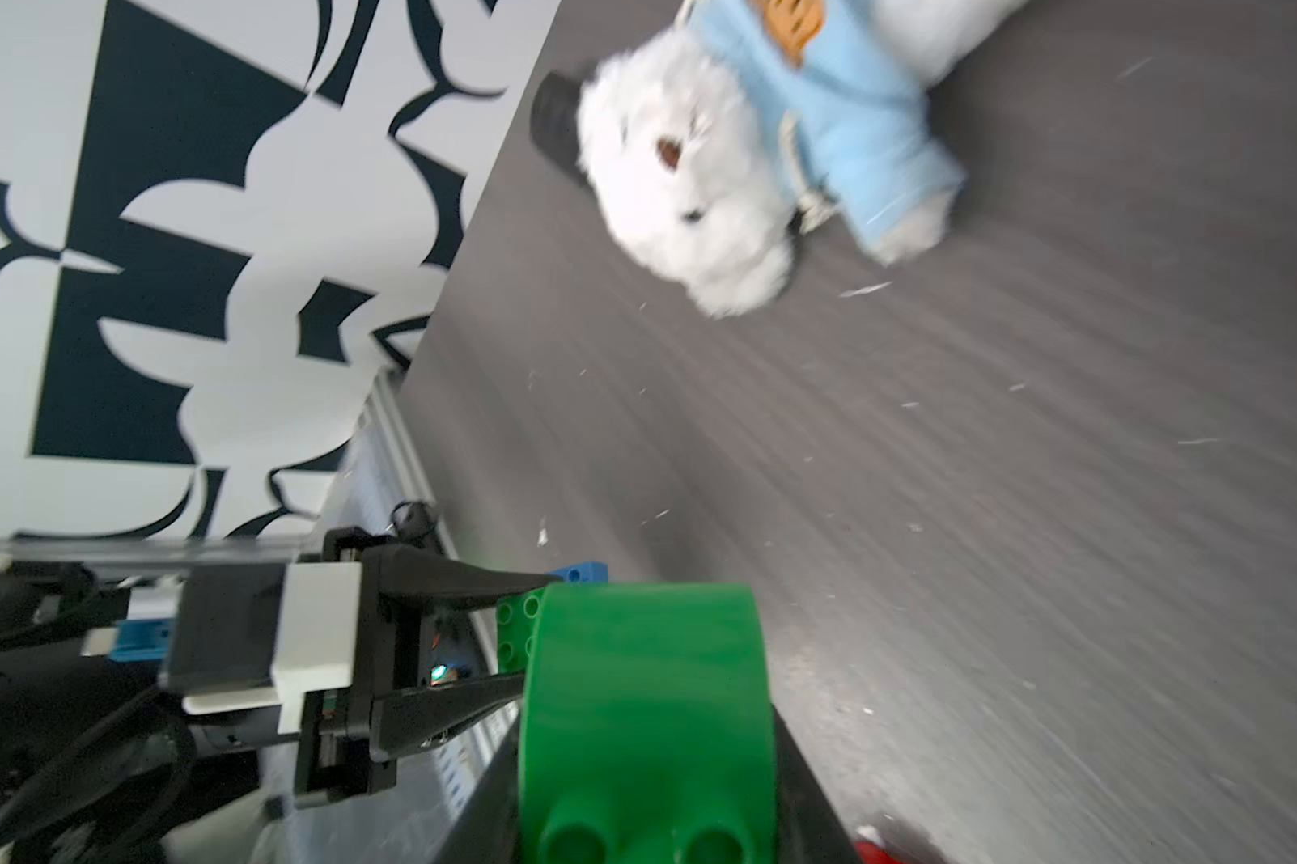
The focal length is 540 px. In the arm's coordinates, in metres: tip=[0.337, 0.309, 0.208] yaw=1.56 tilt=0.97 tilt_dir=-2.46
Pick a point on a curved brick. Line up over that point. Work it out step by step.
Curved brick: pixel (650, 681)
Going straight down, the gripper lands at: (963, 624)
Error right in the image ≈ 0.017 m (as if seen from straight overhead; perspective puts the point's pixel left of the landing spot)
Error up in the image ≈ 0.012 m (as if seen from straight overhead; perspective puts the point's pixel below the landing spot)
Image right, in the arm's axes = (cos(yaw), sin(yaw)) = (cos(1.56), sin(1.56)) = (0.011, 1.000)
Image up, in the arm's axes = (-sin(yaw), cos(yaw)) = (-1.000, 0.011)
Move = error right × image right + error up × image up = 0.017 × (0.011, 1.000) + 0.012 × (-1.000, 0.011) = (-0.012, 0.017) m
Target = tip + move = (0.337, 0.309) + (-0.012, 0.017) = (0.325, 0.326) m
Distance to move = √((-0.012)² + 0.017²) = 0.021 m
Lined up before moving (within 0.02 m)? 0.021 ≥ 0.02, so no
